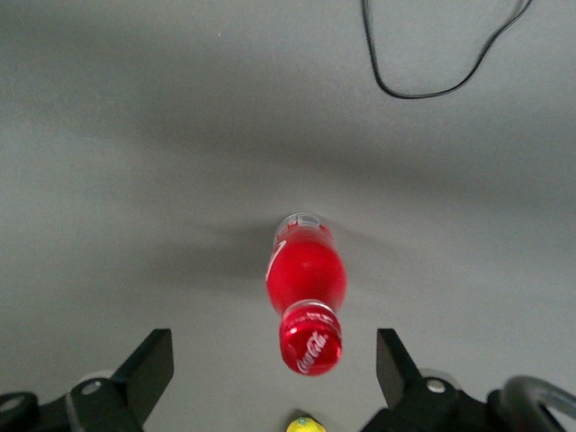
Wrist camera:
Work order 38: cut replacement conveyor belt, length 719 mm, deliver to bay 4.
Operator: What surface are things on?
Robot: They are on a plain, smooth grey surface.
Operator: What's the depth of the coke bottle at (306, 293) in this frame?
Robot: 6.9 inches.
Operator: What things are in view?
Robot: Red Coca-Cola bottle, black cable, yellow object, black gripper
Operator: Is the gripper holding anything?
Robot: No, the gripper's jaws are open and not holding anything.
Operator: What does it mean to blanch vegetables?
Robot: Boil briefly, then cool in ice water
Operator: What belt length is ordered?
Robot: The belt length ordered is 719 mm.
